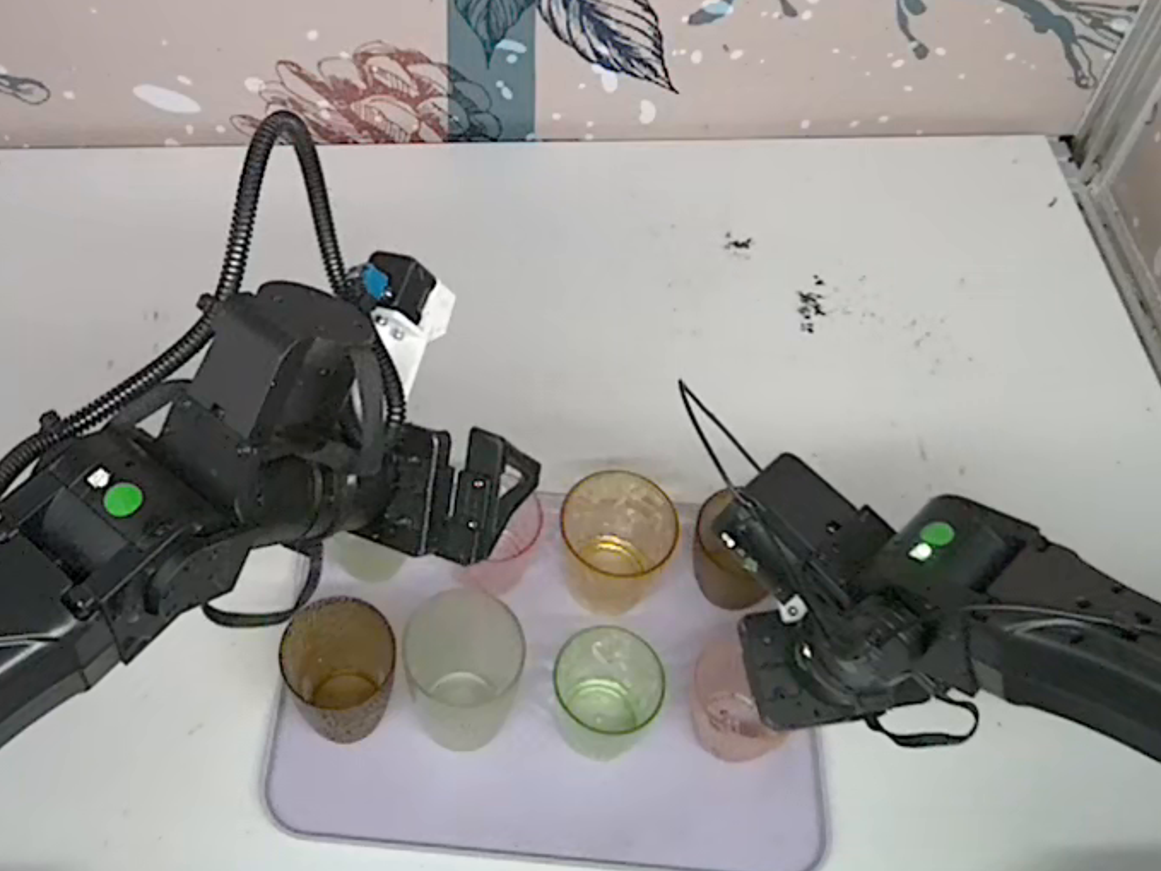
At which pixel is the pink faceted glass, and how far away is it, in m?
(527, 531), 0.880 m
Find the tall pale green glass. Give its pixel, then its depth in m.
(462, 647), 0.816 m
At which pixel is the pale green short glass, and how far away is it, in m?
(363, 558), 0.939 m
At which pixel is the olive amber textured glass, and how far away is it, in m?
(339, 661), 0.854 m
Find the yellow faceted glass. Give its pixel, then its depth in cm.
(612, 534), 94.1 cm
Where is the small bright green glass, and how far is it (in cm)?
(609, 681), 87.4 cm
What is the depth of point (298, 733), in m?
0.860
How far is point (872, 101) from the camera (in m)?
1.221
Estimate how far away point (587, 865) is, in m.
0.810
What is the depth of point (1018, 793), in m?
0.844
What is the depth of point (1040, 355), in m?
1.077
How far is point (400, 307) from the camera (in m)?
0.635
